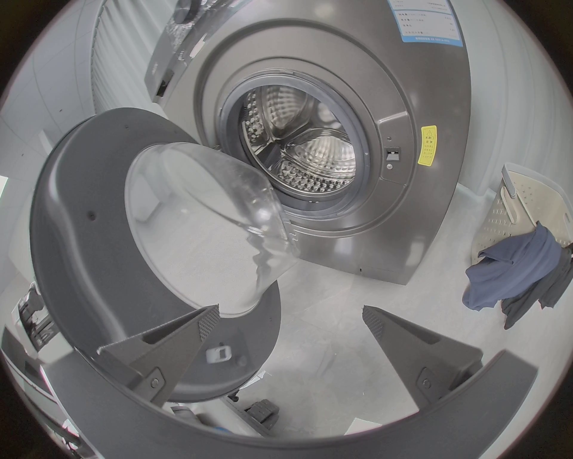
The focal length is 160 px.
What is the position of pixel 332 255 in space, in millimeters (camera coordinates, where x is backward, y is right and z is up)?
(-494, 149, -84)

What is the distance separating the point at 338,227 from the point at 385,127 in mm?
242

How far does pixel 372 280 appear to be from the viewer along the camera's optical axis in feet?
1.654

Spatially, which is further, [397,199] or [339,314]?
[339,314]

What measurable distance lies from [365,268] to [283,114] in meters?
0.603

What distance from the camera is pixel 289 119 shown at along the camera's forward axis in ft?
1.588

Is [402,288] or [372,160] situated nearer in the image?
[372,160]

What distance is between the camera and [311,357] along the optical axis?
1.378 feet

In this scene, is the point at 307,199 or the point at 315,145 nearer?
the point at 307,199

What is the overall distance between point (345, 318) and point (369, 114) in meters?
0.550

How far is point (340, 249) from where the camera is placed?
0.438 meters

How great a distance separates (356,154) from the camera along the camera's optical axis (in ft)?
0.667

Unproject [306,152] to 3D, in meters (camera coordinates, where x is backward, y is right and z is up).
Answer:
(-0.552, 0.076, 0.294)

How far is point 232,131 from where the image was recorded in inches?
11.45

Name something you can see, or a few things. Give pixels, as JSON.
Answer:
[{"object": "basket", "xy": [528, 207]}, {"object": "door", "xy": [83, 239]}]

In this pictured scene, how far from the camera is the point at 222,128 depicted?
10.57 inches

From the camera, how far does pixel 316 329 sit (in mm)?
477

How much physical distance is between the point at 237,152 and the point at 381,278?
0.571 meters
